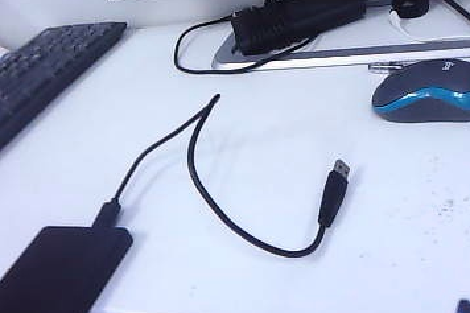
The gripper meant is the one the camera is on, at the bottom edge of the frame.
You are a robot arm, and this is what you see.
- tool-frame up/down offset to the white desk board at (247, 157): Down by 24 centimeters.
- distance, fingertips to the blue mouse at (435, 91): 39 centimeters.
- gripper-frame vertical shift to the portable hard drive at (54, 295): Down by 25 centimeters.
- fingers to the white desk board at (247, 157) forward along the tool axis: 33 centimeters.
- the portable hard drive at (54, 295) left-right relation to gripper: Left.
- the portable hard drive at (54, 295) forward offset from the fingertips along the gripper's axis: 20 centimeters.
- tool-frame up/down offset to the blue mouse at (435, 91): Down by 17 centimeters.
